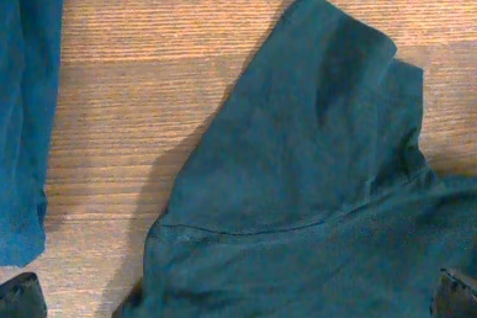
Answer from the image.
Along the gripper's pointing direction, would the dark garment at pixel (309, 231) lie beyond a 0.06 meters advance?
Answer: yes
Align with the dark garment at pixel (309, 231): left or right?
Answer: right
